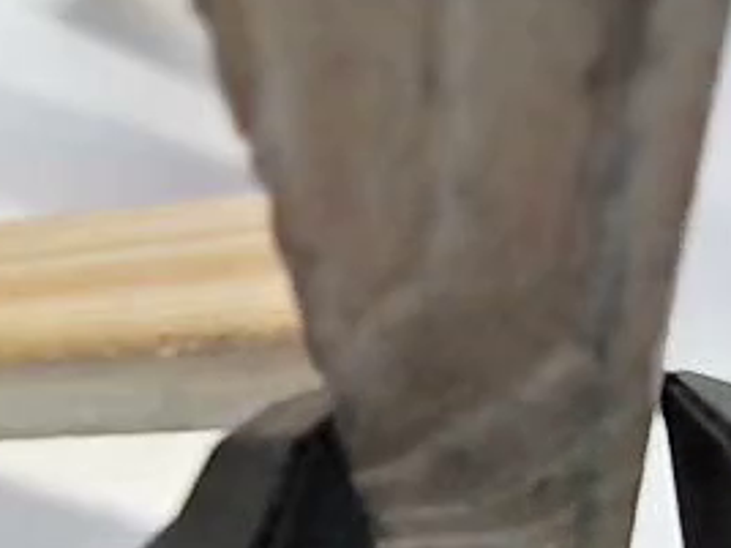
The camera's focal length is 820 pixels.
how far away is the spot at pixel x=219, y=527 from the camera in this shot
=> I'd estimate 6.8 cm.
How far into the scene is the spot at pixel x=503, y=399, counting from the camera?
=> 7.3 cm, roughly.
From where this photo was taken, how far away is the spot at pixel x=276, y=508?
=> Close to 6.9 cm.
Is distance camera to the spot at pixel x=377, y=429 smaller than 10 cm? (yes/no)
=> yes
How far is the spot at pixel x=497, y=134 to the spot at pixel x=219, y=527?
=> They're about 3.8 cm apart.
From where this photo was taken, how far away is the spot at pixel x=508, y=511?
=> I'd say 8.4 cm.
